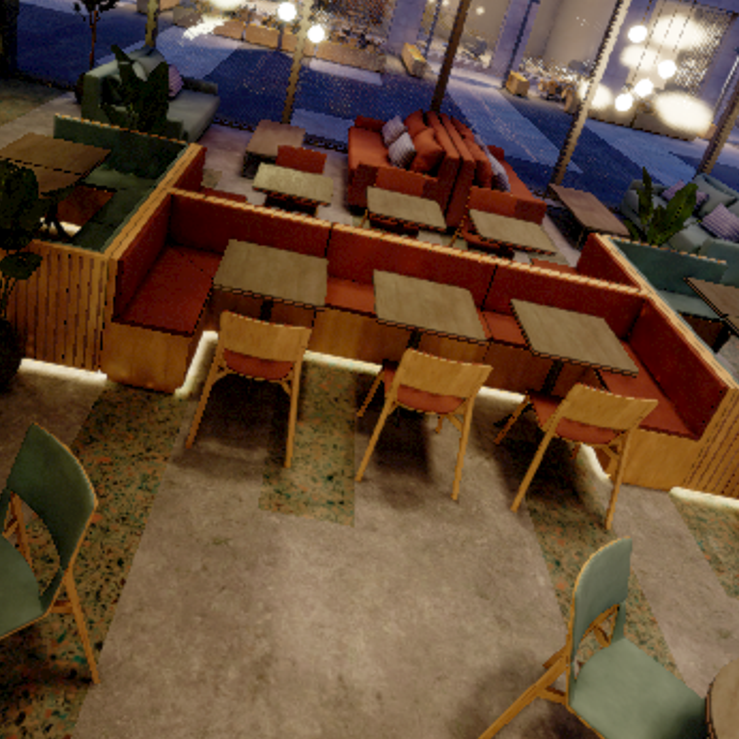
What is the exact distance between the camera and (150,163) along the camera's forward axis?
557cm

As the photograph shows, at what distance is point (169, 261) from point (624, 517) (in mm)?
3225

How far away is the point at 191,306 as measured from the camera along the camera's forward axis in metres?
4.07

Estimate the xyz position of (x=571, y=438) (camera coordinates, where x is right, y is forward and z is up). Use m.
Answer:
(1.10, 3.95, -0.35)

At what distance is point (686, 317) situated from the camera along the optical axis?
20.0 feet

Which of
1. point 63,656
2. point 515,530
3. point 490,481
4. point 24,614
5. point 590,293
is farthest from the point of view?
point 590,293

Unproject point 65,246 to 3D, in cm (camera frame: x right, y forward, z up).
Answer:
(-166, 355, 67)

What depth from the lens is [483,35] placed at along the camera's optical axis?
102 ft

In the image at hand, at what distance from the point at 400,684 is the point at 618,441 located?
71.7 inches

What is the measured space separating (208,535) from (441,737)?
1277 mm

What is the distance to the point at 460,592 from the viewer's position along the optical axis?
344 centimetres

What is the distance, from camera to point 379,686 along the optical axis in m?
2.93

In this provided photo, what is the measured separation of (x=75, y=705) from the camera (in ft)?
8.32

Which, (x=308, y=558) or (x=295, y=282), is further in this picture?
(x=295, y=282)

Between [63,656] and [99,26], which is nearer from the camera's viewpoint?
[63,656]

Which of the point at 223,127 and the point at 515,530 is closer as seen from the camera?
the point at 515,530

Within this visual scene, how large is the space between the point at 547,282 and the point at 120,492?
3211mm

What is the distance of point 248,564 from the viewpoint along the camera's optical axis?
10.6ft

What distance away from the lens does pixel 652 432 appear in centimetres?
431

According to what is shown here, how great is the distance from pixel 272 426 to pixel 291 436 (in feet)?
1.17

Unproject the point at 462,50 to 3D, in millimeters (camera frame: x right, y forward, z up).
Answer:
(3965, 28013, 13767)

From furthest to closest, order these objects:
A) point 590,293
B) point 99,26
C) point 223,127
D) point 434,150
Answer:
point 99,26 → point 223,127 → point 434,150 → point 590,293

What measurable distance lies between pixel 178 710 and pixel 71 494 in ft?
3.05
